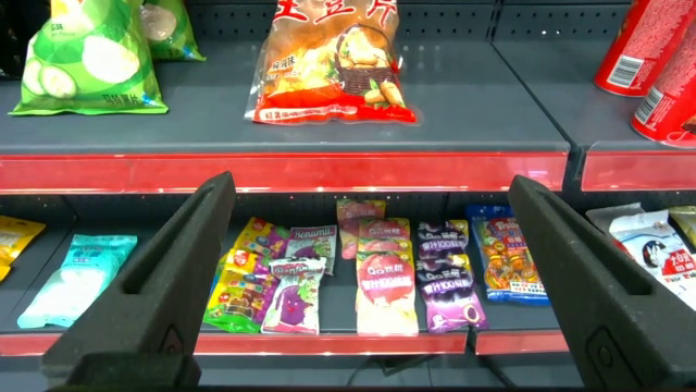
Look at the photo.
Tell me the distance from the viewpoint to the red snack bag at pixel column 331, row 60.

About 37.2 centimetres.

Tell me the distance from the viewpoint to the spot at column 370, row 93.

About 37.9 centimetres.

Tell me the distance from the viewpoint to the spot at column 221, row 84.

About 45.8 centimetres.

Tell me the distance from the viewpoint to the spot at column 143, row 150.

About 35.5 centimetres.

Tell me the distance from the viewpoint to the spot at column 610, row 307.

About 7.7 centimetres.

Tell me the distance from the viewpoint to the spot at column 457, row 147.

About 35.9 centimetres.

